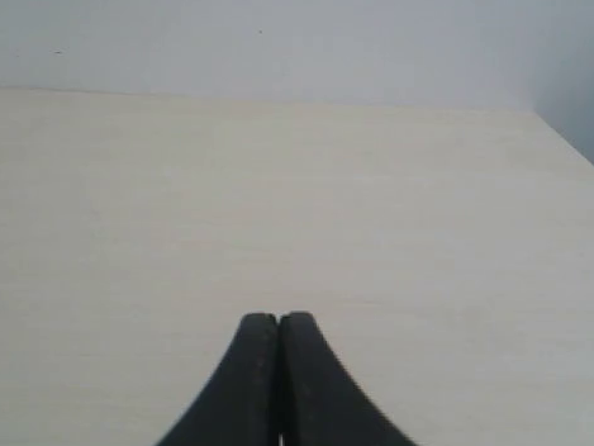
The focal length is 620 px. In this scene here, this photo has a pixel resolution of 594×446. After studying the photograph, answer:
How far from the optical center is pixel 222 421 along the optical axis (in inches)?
3.19

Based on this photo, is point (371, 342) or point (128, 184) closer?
point (371, 342)

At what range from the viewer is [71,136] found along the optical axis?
58.7cm

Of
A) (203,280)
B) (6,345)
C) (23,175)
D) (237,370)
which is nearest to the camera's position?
(237,370)

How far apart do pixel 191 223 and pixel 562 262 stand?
0.299m

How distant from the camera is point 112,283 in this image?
1.391 ft

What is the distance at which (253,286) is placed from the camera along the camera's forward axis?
440mm

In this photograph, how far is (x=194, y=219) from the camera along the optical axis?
499mm

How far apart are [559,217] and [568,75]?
259 millimetres

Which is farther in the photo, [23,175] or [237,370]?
[23,175]

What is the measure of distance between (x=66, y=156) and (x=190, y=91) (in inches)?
7.37

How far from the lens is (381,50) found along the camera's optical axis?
2.290 feet

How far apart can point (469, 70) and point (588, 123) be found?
184 millimetres

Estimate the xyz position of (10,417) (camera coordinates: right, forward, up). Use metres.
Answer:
(-0.149, 0.328, -0.101)

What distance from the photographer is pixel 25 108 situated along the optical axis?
0.625 metres

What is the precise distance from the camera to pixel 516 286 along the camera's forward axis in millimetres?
480

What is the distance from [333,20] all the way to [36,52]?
0.319 m

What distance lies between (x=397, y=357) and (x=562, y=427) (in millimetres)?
98

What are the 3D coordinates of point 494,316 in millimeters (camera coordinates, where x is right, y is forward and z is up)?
(138, 449, -64)

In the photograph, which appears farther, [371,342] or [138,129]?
[138,129]

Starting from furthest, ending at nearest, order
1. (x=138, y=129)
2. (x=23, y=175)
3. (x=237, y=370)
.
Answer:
(x=138, y=129) → (x=23, y=175) → (x=237, y=370)

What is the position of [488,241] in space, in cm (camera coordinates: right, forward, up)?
(15.8, 52.7, -1.5)

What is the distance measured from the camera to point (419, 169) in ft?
2.044
